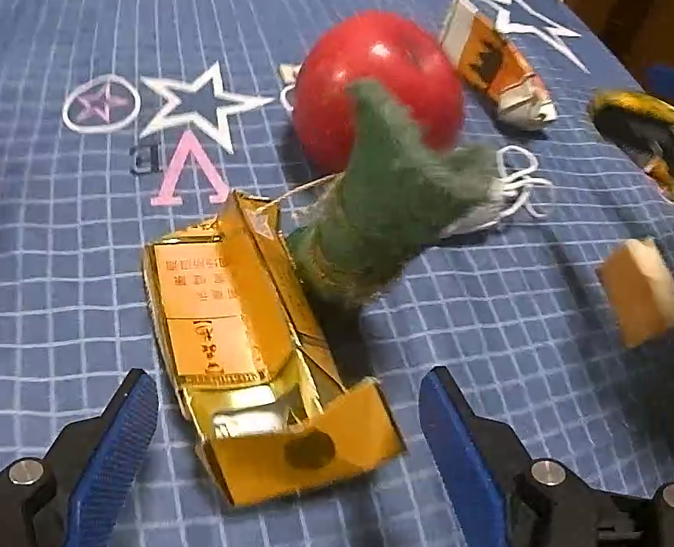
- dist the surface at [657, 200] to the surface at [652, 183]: 1.9 cm
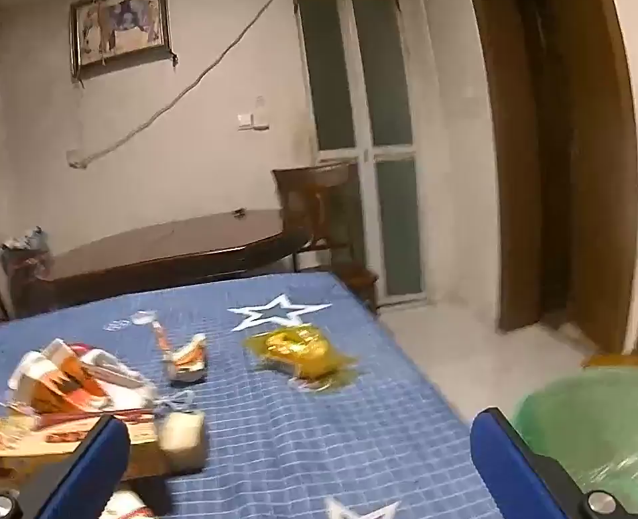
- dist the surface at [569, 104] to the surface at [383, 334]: 192.4 cm
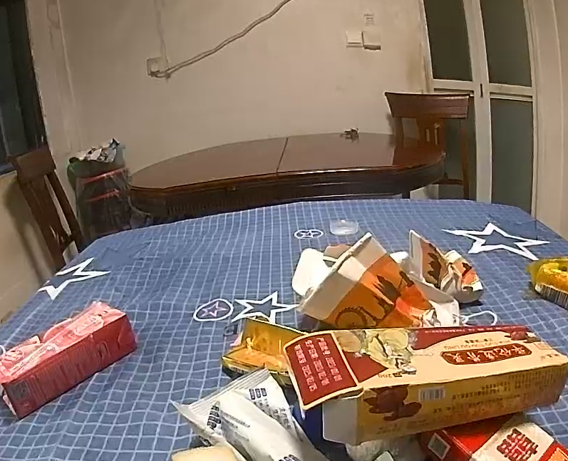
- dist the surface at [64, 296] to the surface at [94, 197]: 168.4 cm
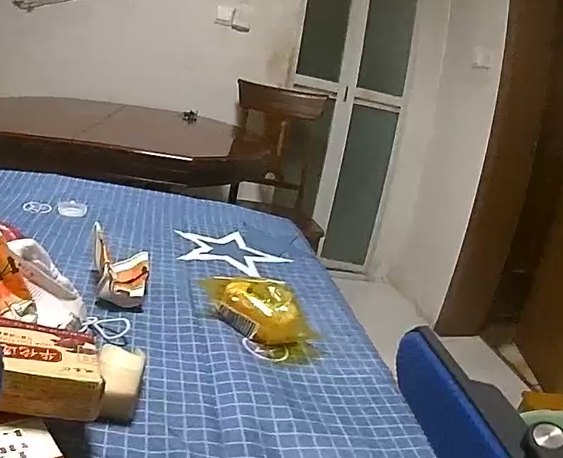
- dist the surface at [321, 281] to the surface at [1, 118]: 111.8 cm
